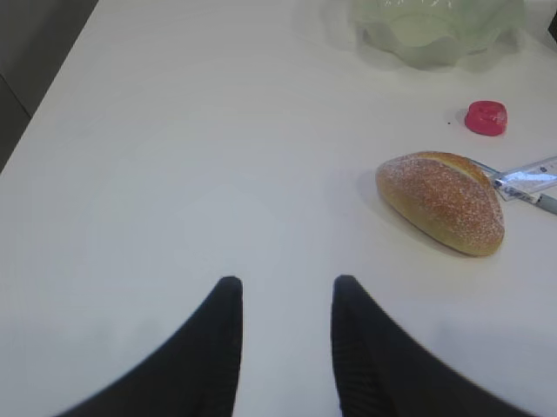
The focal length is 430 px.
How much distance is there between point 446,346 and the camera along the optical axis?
1.077 ft

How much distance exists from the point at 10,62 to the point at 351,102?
73.5 centimetres

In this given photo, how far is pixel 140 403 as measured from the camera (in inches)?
2.52

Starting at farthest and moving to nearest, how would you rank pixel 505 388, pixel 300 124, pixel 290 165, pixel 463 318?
pixel 300 124 > pixel 290 165 > pixel 463 318 > pixel 505 388

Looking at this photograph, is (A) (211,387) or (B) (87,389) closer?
(A) (211,387)

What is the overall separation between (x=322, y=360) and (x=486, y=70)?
1.331ft

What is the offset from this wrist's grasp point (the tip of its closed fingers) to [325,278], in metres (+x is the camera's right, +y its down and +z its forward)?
(0.038, 0.040, 0.244)

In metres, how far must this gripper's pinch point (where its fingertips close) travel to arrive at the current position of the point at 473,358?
0.264

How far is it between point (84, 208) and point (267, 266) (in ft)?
0.621

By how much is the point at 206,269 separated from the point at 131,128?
20.5 centimetres

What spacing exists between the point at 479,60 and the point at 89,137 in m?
0.475

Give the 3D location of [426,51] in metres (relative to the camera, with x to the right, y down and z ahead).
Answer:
(0.169, -0.164, 0.496)

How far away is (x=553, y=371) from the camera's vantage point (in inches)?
12.41

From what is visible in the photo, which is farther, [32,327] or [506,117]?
[506,117]

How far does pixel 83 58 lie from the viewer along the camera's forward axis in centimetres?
56.2

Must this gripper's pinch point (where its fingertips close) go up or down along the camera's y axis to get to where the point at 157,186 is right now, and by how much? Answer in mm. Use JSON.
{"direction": "up", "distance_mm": 40}

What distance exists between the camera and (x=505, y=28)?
20.09 inches

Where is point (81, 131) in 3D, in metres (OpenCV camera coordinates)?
(-0.220, -0.070, 0.481)

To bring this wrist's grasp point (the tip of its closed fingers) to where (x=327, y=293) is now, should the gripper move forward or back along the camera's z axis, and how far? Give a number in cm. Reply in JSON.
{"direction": "forward", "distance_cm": 23.6}

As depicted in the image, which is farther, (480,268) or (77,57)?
(77,57)

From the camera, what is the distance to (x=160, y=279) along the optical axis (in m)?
0.369

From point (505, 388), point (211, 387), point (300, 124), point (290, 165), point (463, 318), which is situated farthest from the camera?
point (300, 124)

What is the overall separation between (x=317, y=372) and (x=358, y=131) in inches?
10.13

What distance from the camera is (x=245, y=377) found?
0.319m

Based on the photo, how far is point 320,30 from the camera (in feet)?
1.924

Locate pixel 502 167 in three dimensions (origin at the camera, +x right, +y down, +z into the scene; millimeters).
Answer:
(224, -27, 433)

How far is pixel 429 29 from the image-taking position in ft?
1.891
